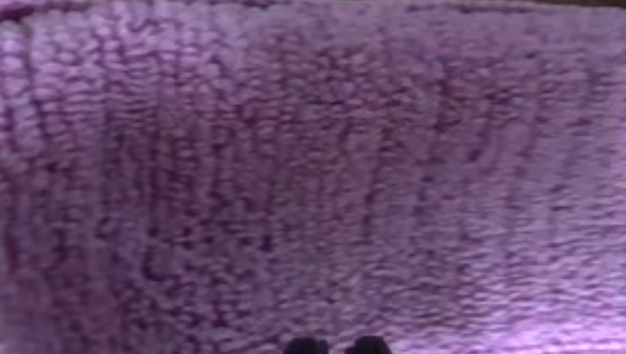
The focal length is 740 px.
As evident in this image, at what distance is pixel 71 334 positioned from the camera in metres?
0.102

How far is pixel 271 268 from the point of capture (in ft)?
0.344

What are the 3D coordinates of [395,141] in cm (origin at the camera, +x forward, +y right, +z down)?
(10.3, 1.2, -0.5)

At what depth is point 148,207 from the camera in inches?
3.94

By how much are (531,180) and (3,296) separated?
7.6 cm

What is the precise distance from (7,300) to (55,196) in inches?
0.59

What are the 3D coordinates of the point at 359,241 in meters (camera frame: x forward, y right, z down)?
(0.106, 0.007, 0.009)

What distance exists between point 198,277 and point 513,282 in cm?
4.7

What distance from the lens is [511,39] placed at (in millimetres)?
102

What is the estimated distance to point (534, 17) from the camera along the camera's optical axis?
0.104m

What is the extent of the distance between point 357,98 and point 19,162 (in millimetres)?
45

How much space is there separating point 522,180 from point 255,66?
0.143ft

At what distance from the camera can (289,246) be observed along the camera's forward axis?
10.4 centimetres

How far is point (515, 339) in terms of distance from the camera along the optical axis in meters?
0.116

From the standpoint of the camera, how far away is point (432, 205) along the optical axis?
0.352ft

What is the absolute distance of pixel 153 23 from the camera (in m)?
0.095

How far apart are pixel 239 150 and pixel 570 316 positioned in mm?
59

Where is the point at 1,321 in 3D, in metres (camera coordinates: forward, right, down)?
(0.099, -0.041, 0.019)
